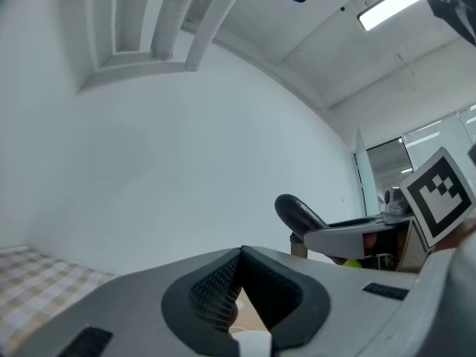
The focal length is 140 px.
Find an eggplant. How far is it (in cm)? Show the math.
Position in the image: (296, 213)
Opposite edges: (287, 227), (308, 206)
Apparent size = √((308 - 287)² + (227 - 206)²) = 30 px
True size ≈ 4.3 cm
Distance = focal length × true size / apparent size = 140 × 4.3 / 30 = 20.1 cm
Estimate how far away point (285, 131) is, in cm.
104.2
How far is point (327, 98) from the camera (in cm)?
207.5
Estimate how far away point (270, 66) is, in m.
1.455
